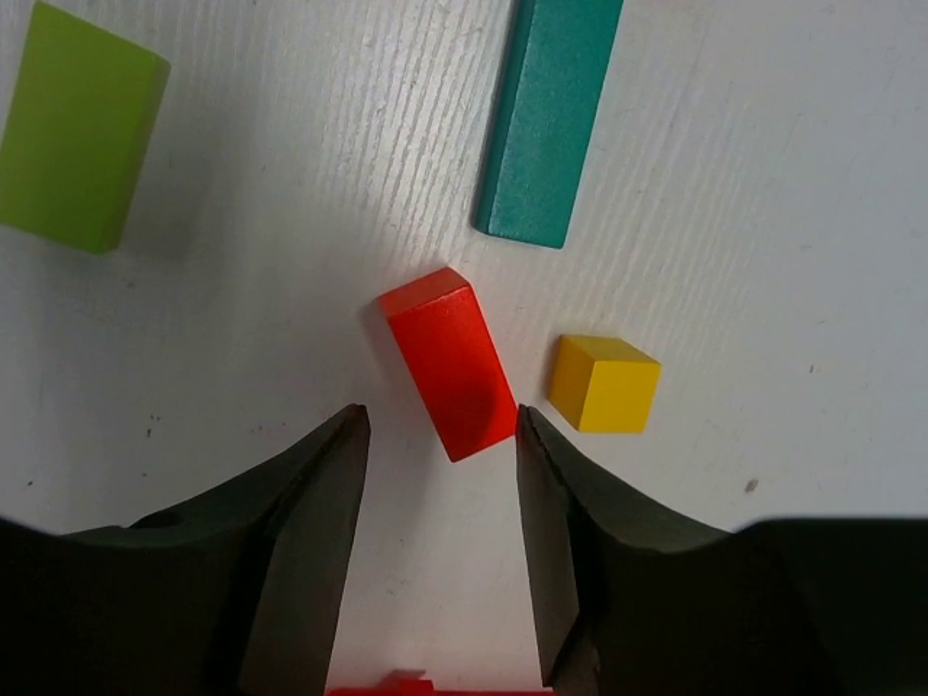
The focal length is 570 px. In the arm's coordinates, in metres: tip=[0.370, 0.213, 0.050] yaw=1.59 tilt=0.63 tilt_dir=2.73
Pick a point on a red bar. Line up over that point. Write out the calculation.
Red bar: at (432, 312)
Going straight down, the gripper lands at: (428, 400)
Offset right in the image ≈ 0.001 m
Offset up in the image ≈ 0.025 m
Image right, in the arm's axes = (cos(yaw), sin(yaw)) = (cos(1.59), sin(1.59)) = (-0.019, 1.000)
Image up, in the arm's axes = (-sin(yaw), cos(yaw)) = (-1.000, -0.019)
Move = offset right * image right + offset up * image up = 0.001 * (-0.019, 1.000) + 0.025 * (-1.000, -0.019) = (-0.025, 0.001) m
New position = tip + move = (0.370, 0.213) + (-0.025, 0.001) = (0.345, 0.214) m
Distance to move = sqrt((-0.025)^2 + 0.001^2) = 0.025 m
Already lined up (within 0.02 m)? 0.025 >= 0.02, so no
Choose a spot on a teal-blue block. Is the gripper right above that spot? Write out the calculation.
Teal-blue block: at (561, 39)
Going straight down, the gripper lands at: (428, 400)
Offset right in the image ≈ 0.040 m
Offset up in the image ≈ 0.095 m
Image right, in the arm's axes = (cos(yaw), sin(yaw)) = (cos(1.59), sin(1.59)) = (-0.019, 1.000)
Image up, in the arm's axes = (-sin(yaw), cos(yaw)) = (-1.000, -0.019)
Move = offset right * image right + offset up * image up = 0.040 * (-0.019, 1.000) + 0.095 * (-1.000, -0.019) = (-0.096, 0.038) m
New position = tip + move = (0.370, 0.213) + (-0.096, 0.038) = (0.274, 0.251) m
Distance to move = sqrt((-0.096)^2 + 0.038^2) = 0.103 m
Lined up (within 0.02 m)? 0.103 >= 0.02, so no
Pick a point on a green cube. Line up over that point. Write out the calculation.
Green cube: at (89, 93)
Going straight down, the gripper lands at: (428, 400)
Offset right in the image ≈ -0.077 m
Offset up in the image ≈ 0.078 m
Image right, in the arm's axes = (cos(yaw), sin(yaw)) = (cos(1.59), sin(1.59)) = (-0.019, 1.000)
Image up, in the arm's axes = (-sin(yaw), cos(yaw)) = (-1.000, -0.019)
Move = offset right * image right + offset up * image up = -0.077 * (-0.019, 1.000) + 0.078 * (-1.000, -0.019) = (-0.077, -0.078) m
New position = tip + move = (0.370, 0.213) + (-0.077, -0.078) = (0.293, 0.135) m
Distance to move = sqrt((-0.077)^2 + (-0.078)^2) = 0.110 m
Already lined up (within 0.02 m)? 0.110 >= 0.02, so no
